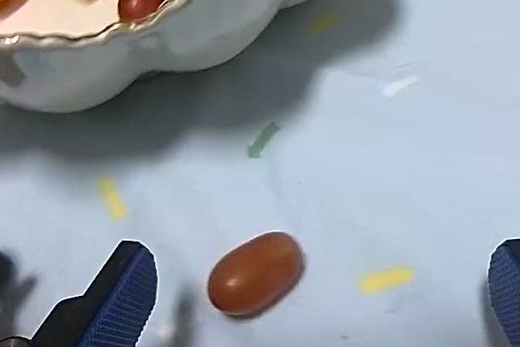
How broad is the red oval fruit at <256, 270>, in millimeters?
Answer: About 18 millimeters
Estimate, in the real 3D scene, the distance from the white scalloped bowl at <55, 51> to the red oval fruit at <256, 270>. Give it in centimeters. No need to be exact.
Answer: About 8 centimeters
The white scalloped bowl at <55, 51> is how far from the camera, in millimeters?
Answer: About 118 millimeters
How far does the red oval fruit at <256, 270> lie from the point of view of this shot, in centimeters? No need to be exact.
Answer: About 13 centimeters
